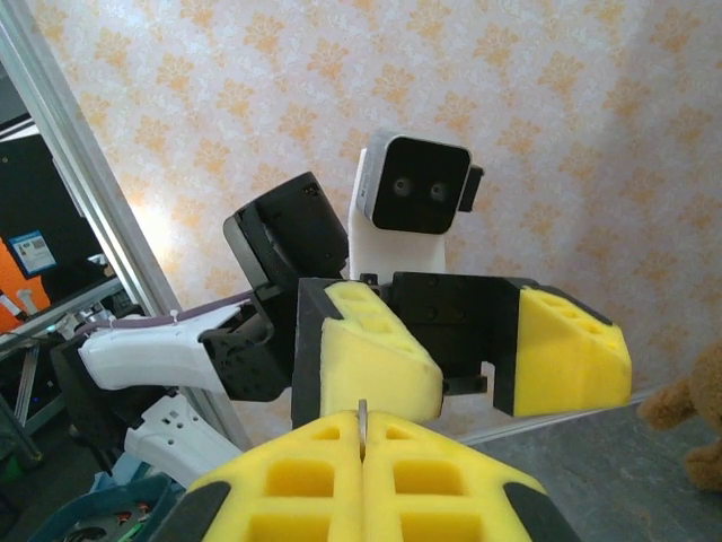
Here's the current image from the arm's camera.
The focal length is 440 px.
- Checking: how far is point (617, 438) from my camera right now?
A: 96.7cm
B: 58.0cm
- B: 58.0cm
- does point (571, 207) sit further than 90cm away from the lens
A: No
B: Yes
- A: No
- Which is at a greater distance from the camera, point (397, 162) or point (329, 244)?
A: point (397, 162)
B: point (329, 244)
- B: point (329, 244)
